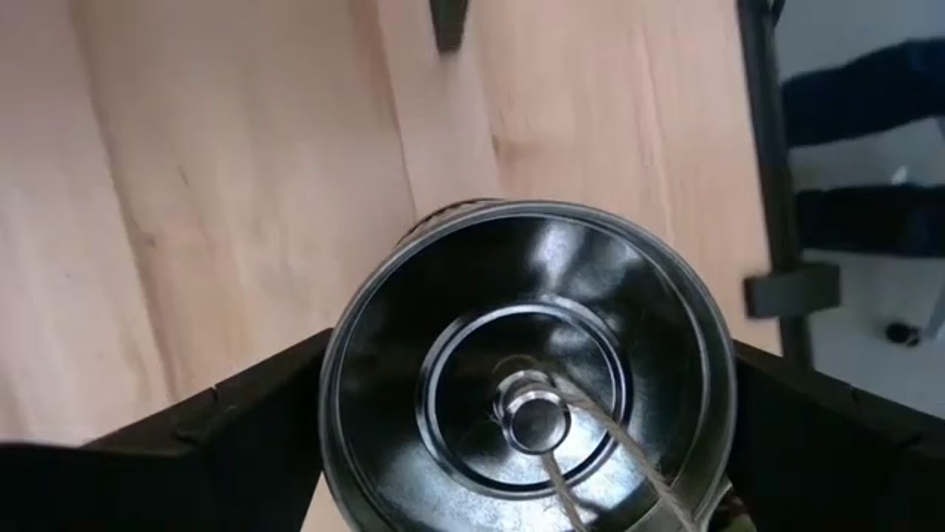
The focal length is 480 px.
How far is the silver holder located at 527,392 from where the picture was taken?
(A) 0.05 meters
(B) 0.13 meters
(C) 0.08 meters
C

